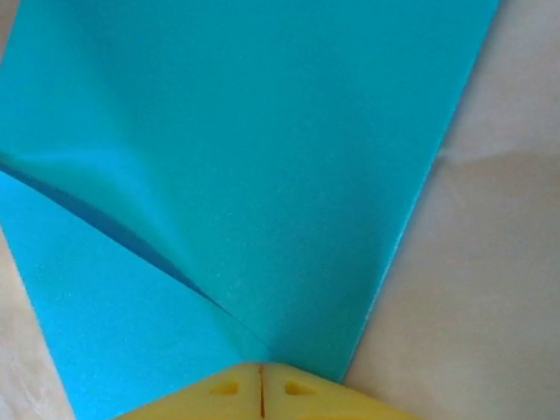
How much approach distance remains between the fingertips and the teal-blue paper located at (233,76) (mm)? Write numbers in words.
Answer:
nineteen millimetres
The teal-blue paper located at (233,76) is the target. How far do I shift sideways and vertically to align (mm)? Write numbers in words.
Answer:
left by five millimetres, up by fifty-four millimetres
